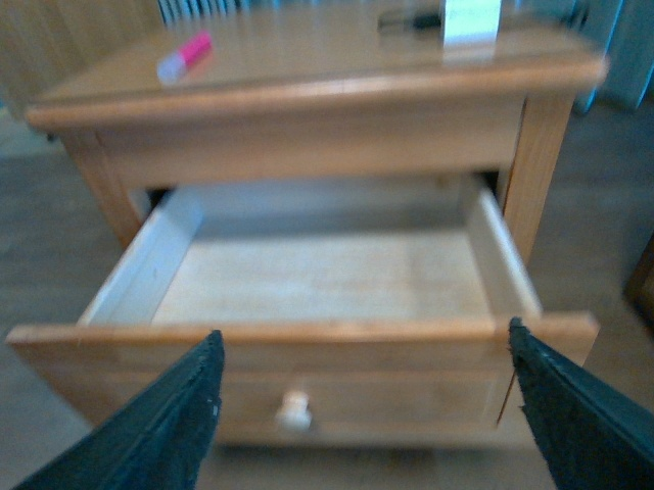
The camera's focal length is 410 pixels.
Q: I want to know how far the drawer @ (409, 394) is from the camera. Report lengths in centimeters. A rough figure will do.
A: roughly 27 centimeters
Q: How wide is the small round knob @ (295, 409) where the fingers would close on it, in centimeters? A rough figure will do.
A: roughly 2 centimeters
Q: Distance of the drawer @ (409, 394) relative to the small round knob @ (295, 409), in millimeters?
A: roughly 79 millimeters
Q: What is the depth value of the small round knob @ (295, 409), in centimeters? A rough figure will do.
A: roughly 28 centimeters
